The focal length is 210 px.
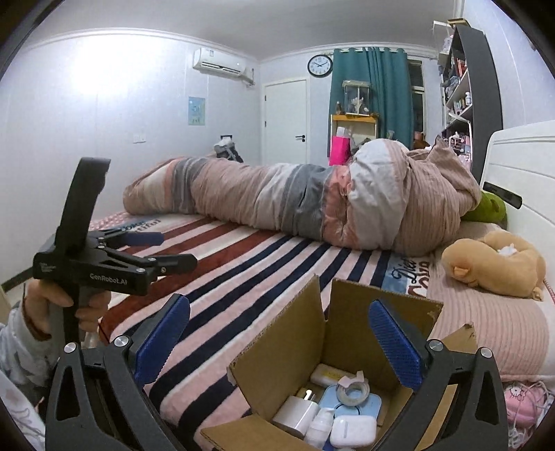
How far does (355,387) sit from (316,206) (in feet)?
1.822

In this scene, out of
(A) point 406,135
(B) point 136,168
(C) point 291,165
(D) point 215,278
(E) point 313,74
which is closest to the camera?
(D) point 215,278

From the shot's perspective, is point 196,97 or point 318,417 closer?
point 318,417

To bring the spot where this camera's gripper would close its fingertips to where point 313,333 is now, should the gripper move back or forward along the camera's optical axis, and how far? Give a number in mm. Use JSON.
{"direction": "forward", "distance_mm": 113}

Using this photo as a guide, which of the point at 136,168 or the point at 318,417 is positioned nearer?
the point at 318,417

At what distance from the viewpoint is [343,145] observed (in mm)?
2490

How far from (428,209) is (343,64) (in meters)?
3.039

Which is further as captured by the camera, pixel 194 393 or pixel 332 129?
pixel 332 129

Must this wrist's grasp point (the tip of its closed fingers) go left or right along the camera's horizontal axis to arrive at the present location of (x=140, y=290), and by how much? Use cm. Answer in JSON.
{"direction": "left", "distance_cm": 10.7}

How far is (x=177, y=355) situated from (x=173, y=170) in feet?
2.721

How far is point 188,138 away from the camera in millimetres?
2465

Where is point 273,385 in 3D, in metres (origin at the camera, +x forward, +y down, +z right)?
(0.179, 0.150, -0.003)

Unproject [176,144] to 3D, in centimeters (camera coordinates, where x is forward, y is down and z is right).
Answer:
(233.7, -117.6, -128.6)

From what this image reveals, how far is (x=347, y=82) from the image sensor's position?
85.32 inches

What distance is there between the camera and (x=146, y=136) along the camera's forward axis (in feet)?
6.456

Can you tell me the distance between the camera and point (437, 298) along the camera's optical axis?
1.211 feet

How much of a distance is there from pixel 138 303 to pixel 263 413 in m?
0.394

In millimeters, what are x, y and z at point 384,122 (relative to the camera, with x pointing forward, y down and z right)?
(2308, -1532, 1437)

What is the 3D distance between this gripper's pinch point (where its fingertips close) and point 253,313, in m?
0.320

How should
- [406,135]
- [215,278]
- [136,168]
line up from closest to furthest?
[215,278], [136,168], [406,135]

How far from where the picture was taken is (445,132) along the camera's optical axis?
1.768 metres

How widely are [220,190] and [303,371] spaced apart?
71.5cm

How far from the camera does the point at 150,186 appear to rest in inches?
34.85

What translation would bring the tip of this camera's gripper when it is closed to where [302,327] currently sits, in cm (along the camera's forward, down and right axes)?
(8.9, 6.2, 2.7)

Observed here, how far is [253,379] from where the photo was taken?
0.496 ft

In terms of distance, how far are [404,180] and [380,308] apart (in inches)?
21.76

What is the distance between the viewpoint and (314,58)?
2.464 meters
